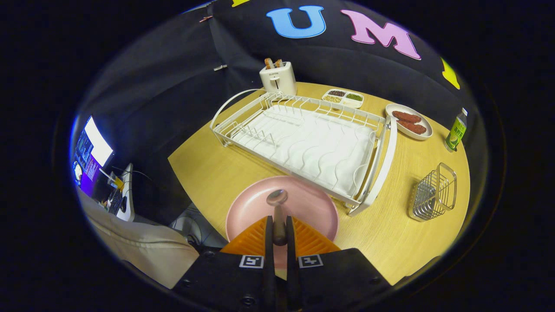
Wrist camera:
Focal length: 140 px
what is distance between the spot at pixel (232,180) and the spot at pixel (203,79)
Answer in mm. Answer in JSON.

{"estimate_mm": 784}

Distance of the spot at pixel (244,69) from the lens (mm)? Answer in JSON.

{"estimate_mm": 709}

Find out if the spot at pixel (399,156) is farther than 120 mm from the camera
Answer in JSON.

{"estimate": true}

Camera-to-spot at pixel (169,97) range (mm)? Answer in JSON.

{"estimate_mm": 533}

Am I right that the spot at pixel (232,180) is closer to the camera than the spot at pixel (203,79), or not? Answer in JSON.

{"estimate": true}

